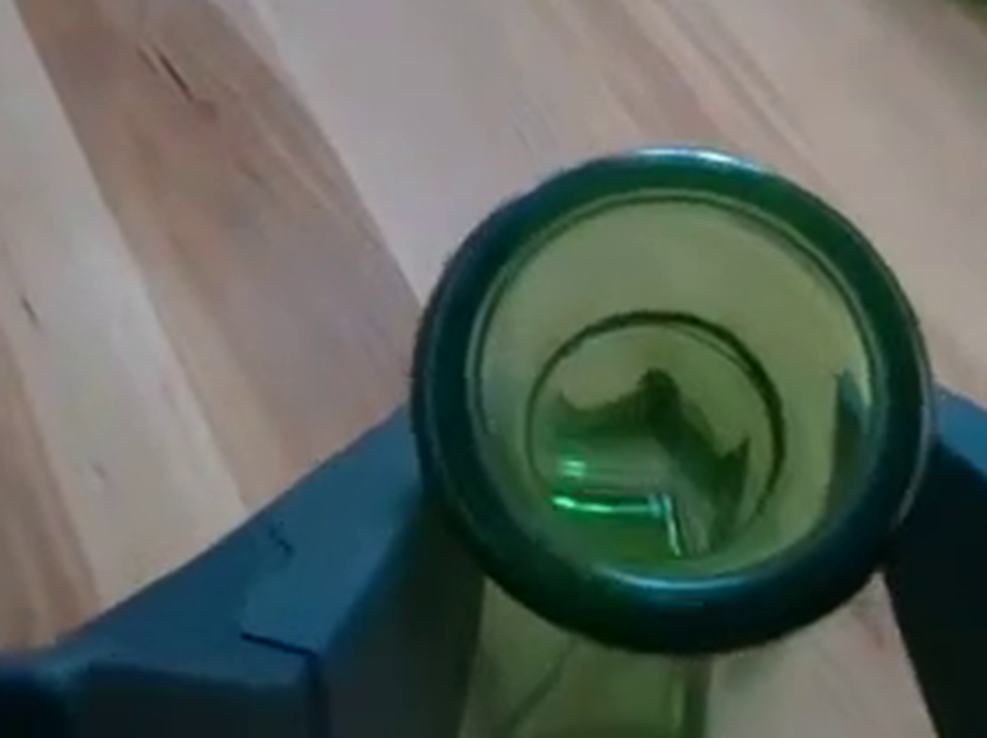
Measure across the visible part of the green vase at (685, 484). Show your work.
Physical size: about 3.2 cm
Endpoints: (449, 515), (921, 454)
Size in pixels = sqrt((921 - 449)^2 + (515 - 454)^2) = 476 px
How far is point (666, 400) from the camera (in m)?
0.11
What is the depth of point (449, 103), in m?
0.24
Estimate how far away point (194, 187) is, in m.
0.23
